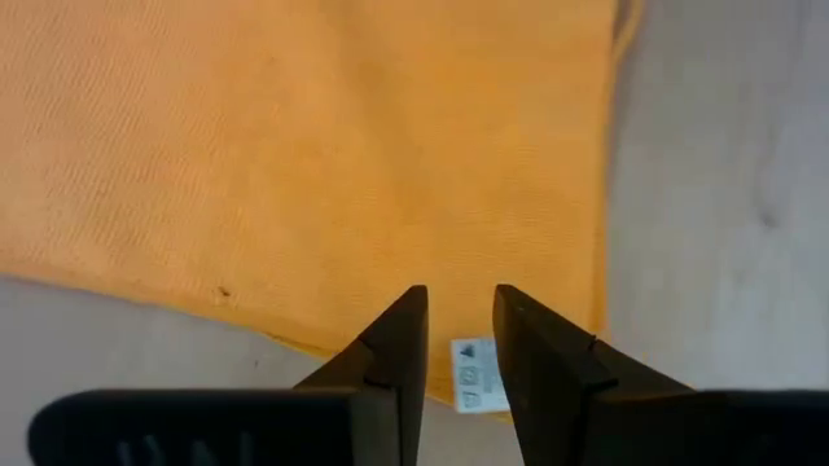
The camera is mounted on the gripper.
Prompt: Say whether the white tag at (476, 377) is less than 2.2 cm from the pincer tips. Return a boolean.
Response: False

